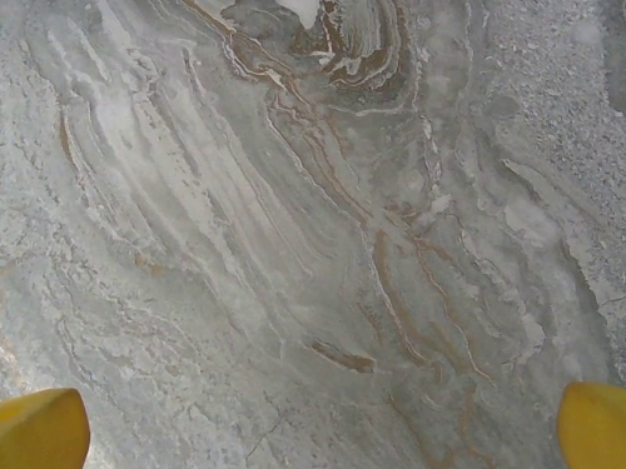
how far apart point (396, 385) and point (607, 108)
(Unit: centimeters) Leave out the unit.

14.8

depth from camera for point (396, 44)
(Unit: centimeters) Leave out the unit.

20.6

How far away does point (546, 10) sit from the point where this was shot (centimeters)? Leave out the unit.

21.3

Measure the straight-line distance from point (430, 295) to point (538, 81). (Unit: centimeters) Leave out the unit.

10.5

